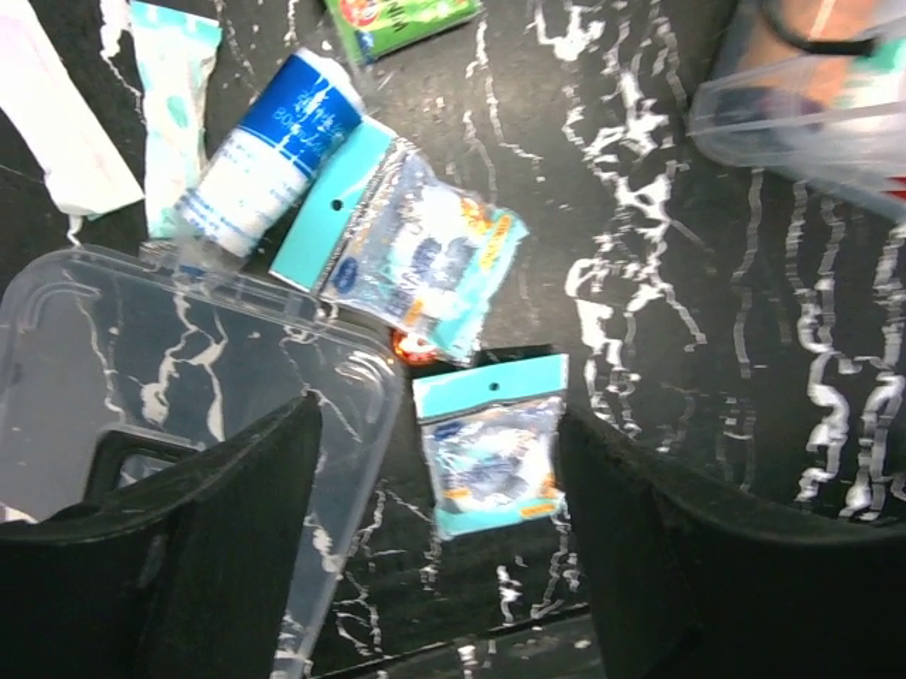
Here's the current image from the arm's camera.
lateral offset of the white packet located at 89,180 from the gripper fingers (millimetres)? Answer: 140mm left.
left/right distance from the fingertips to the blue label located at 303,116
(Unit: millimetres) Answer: 51mm left.
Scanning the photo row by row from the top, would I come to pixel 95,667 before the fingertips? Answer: No.
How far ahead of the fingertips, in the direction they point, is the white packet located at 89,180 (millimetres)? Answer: About 108mm.
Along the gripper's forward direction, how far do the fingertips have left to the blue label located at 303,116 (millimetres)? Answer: About 116mm.
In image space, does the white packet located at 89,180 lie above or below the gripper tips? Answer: Above.
